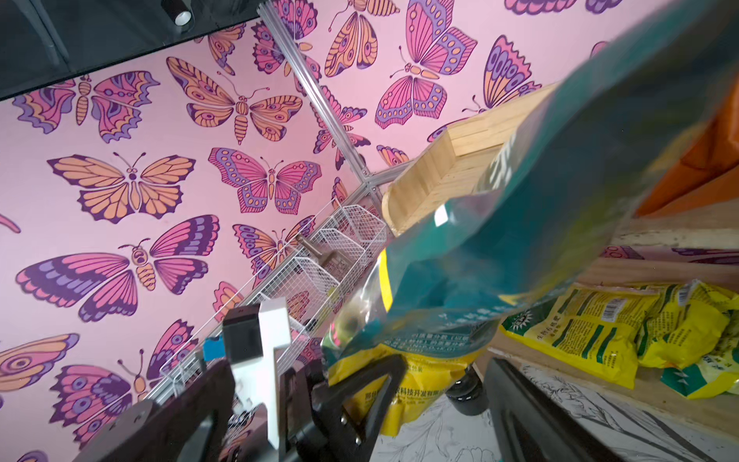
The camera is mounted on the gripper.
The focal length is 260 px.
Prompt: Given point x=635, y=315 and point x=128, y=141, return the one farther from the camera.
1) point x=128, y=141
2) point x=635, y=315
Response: 1

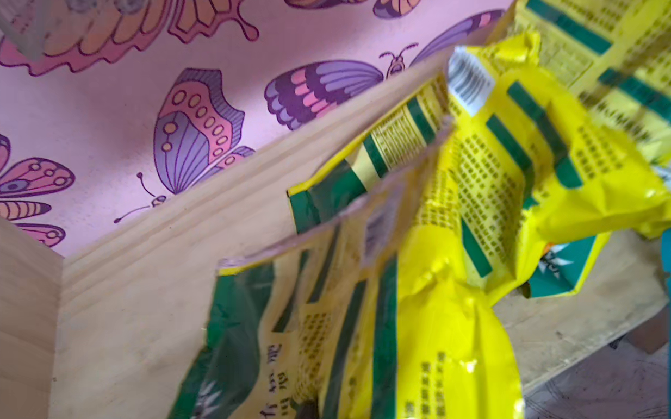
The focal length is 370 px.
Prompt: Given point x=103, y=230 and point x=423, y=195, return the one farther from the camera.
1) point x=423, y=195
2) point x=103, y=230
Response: 2

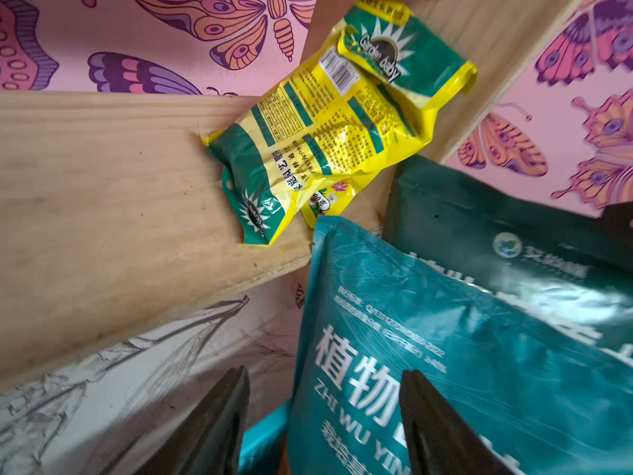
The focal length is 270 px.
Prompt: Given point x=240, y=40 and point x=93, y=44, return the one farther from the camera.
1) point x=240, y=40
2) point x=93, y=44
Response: 1

